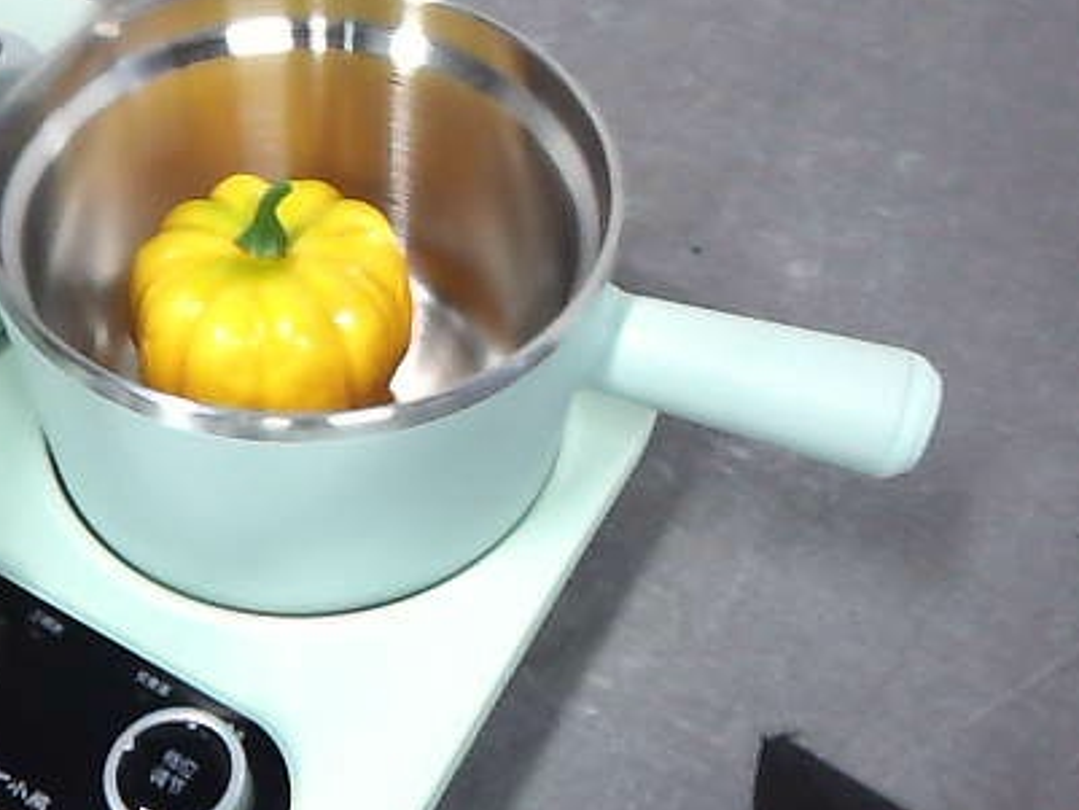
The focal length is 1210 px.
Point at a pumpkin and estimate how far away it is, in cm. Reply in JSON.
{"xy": [270, 294], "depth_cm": 32.2}
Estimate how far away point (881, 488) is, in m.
0.417
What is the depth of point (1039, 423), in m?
0.434
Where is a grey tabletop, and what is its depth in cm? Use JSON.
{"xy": [991, 660], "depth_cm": 38.1}
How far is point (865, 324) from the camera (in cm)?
45.9
